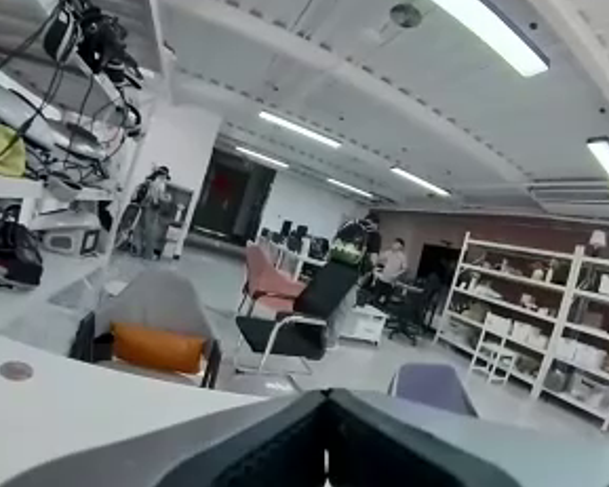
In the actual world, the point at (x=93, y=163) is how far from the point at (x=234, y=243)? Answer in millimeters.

~3513 millimeters

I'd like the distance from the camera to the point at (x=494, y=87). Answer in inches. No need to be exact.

~96 inches

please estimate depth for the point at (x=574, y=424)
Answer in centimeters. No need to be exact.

~250 centimeters

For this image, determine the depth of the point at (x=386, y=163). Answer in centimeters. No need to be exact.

~457 centimeters

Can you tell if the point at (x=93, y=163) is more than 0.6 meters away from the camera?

yes

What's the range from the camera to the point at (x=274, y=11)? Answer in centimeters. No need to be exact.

~242 centimeters

